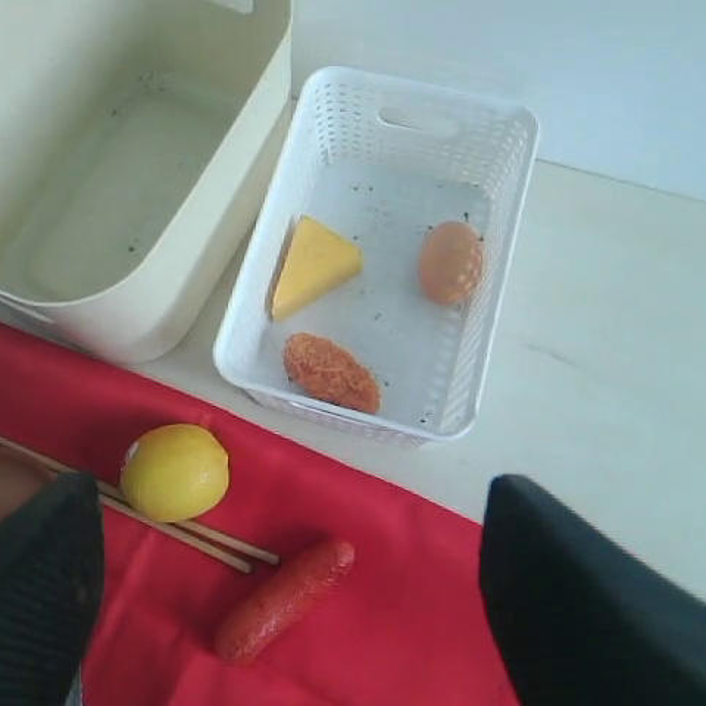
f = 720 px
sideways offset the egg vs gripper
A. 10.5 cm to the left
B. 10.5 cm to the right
B
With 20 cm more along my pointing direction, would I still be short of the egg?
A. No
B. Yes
B
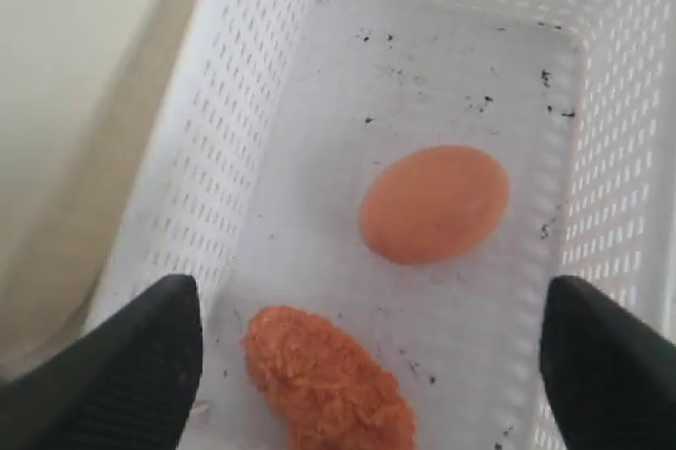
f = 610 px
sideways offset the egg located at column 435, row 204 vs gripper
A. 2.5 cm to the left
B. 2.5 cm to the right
B
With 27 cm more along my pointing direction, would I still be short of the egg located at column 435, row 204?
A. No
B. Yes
A
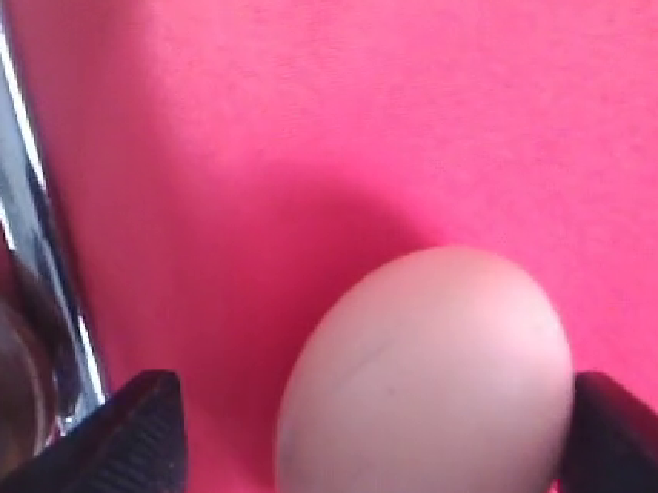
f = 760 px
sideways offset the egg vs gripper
0.6 cm to the right
